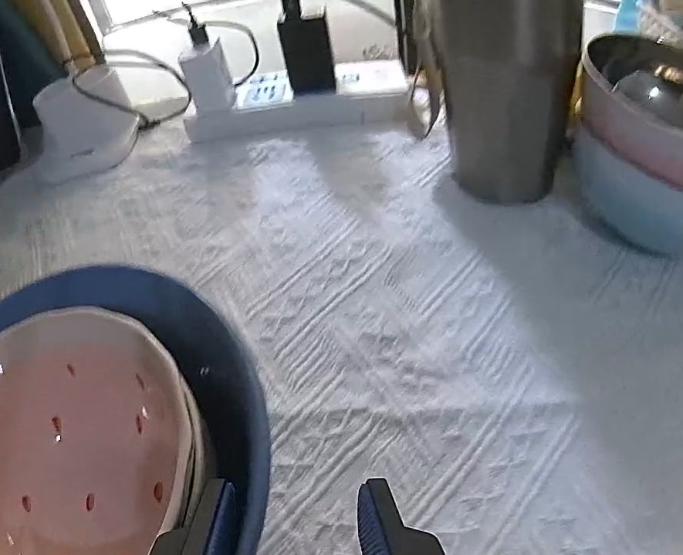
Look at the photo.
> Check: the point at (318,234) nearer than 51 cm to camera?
Yes
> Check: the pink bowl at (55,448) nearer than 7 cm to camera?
No
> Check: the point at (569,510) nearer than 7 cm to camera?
No
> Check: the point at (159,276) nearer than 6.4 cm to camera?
No
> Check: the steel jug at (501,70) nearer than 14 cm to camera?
No
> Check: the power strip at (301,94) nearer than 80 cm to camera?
Yes
